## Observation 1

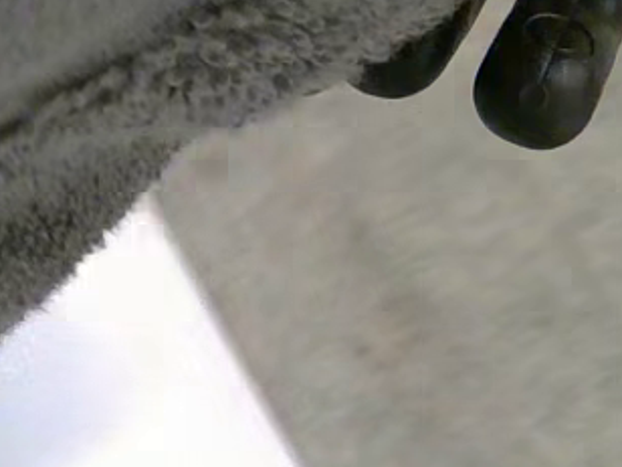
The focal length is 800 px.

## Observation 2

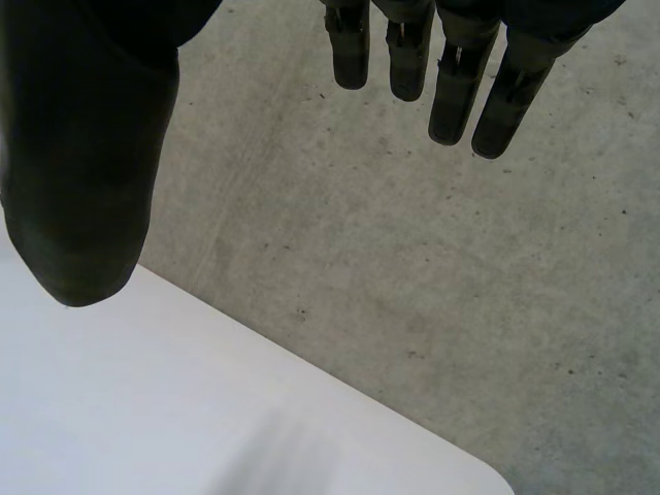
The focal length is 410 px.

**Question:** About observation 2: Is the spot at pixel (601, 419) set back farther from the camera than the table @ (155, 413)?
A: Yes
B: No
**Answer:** A

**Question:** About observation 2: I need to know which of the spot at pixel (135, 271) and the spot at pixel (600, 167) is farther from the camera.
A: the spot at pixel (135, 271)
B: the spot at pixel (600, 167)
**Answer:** A

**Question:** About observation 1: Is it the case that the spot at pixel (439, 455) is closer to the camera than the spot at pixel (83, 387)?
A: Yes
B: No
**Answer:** B

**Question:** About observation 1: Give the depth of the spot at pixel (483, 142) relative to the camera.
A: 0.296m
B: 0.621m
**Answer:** B

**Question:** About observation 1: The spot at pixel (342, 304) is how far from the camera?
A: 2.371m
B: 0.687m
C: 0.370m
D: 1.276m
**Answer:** B

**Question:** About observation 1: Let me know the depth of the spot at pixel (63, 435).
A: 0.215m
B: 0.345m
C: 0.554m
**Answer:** C

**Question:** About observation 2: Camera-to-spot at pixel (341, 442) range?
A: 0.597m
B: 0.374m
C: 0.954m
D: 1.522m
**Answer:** A

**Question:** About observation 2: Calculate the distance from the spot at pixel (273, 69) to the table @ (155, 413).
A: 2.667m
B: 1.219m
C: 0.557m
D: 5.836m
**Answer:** C

